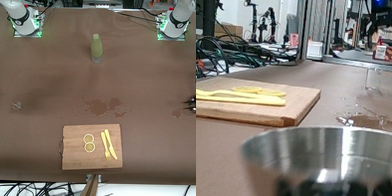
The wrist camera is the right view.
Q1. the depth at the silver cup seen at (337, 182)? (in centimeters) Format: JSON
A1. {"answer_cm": 8.6}

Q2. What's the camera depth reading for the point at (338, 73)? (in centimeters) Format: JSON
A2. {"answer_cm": 150.3}

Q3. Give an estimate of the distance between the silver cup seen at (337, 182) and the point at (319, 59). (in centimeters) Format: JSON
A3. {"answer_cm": 240.1}

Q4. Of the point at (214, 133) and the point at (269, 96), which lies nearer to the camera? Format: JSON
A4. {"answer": "point at (214, 133)"}

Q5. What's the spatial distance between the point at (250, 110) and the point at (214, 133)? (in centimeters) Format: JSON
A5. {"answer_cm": 8.5}

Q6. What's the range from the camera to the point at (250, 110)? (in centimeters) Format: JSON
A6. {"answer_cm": 58.7}

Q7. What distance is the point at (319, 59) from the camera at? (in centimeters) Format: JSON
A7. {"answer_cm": 246.6}

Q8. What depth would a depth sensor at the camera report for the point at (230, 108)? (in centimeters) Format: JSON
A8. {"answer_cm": 59.1}

